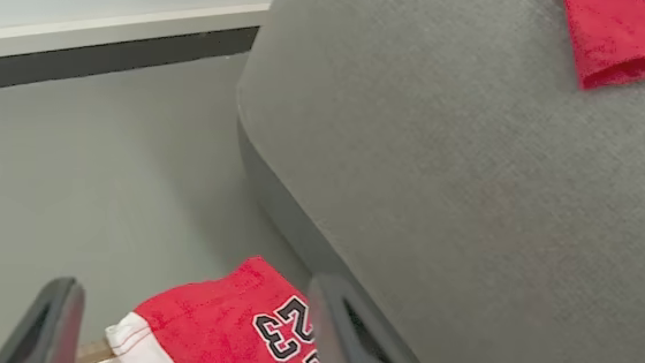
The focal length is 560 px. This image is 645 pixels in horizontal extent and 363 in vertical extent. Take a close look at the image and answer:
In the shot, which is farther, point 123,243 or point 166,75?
point 166,75

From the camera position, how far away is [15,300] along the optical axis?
427 millimetres

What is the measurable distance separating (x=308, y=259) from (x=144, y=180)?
0.20 m

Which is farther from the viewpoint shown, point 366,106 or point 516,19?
point 366,106

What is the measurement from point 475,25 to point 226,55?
0.47 m

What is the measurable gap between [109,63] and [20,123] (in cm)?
14.6

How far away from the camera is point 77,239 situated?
1.626 ft

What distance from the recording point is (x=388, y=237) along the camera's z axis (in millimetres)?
428

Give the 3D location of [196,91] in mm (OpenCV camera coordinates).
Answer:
(-159, -116, 717)

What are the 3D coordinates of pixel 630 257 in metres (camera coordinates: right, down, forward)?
(0.160, 0.042, 0.333)

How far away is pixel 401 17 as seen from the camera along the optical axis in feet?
1.32

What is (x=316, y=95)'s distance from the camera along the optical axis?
45.2 cm

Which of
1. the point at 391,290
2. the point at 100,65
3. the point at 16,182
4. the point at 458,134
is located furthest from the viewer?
the point at 100,65

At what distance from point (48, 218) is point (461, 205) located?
362 mm

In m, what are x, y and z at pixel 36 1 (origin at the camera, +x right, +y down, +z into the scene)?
(-0.287, -0.187, 0.542)

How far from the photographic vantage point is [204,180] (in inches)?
24.51

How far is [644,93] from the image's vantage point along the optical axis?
1.132 feet

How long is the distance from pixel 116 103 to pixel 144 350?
42.7 cm

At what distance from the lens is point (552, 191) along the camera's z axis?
35.3 cm

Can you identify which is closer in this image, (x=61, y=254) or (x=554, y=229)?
(x=554, y=229)

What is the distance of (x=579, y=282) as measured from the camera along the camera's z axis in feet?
1.14

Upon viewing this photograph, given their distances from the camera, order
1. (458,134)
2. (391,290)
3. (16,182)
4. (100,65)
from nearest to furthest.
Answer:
1. (458,134)
2. (391,290)
3. (16,182)
4. (100,65)

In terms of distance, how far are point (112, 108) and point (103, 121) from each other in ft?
0.08
